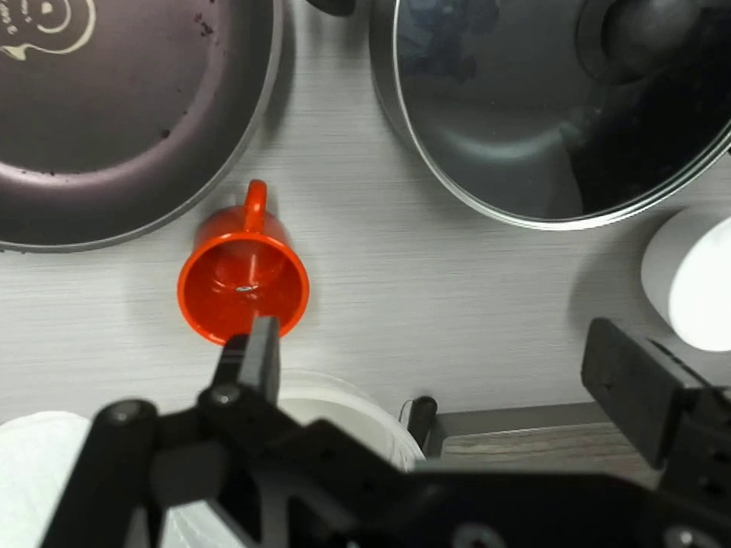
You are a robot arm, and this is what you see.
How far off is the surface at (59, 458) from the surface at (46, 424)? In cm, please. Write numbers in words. Five centimetres.
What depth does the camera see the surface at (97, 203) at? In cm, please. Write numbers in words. Forty centimetres.
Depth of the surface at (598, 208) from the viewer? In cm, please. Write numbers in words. Forty centimetres.
